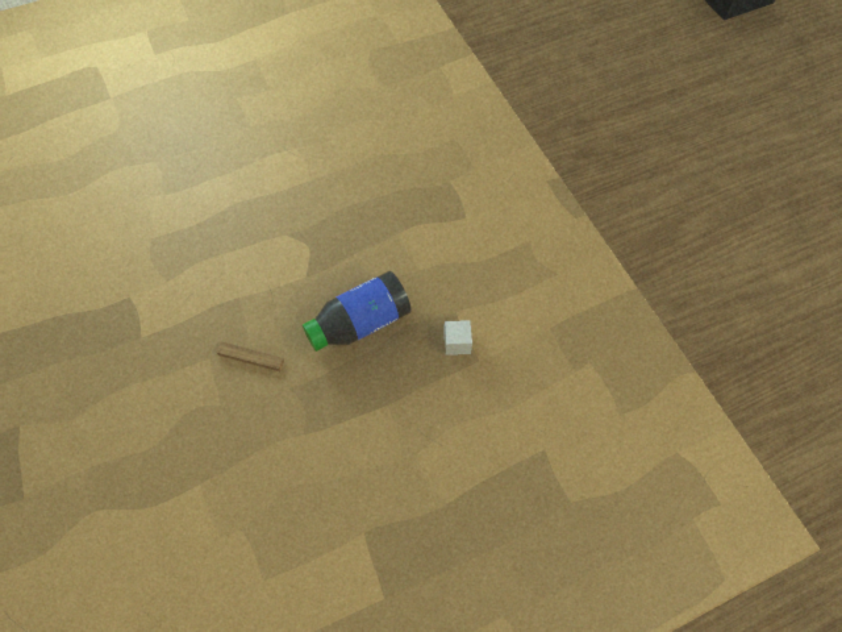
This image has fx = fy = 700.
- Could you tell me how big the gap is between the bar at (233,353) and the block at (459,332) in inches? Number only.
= 6.4
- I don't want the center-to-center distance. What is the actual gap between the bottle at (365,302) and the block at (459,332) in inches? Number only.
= 1.4
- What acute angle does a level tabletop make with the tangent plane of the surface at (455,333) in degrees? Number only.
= 0
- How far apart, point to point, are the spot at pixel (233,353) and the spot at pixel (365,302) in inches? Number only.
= 5.6
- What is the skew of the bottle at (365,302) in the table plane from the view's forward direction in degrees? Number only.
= 58
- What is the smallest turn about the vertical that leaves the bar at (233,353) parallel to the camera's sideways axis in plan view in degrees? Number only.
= 16
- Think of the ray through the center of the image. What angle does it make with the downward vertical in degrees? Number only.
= 28
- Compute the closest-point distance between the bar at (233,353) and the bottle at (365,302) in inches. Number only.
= 1.2
